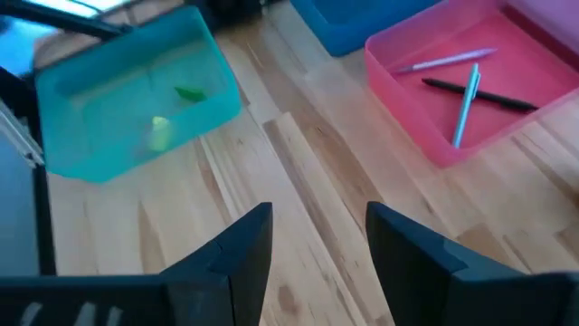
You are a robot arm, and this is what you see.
[request] Is the black pen within a radius of 800 millimetres around the gripper fingertips? Reply YES or NO.
[reply] YES
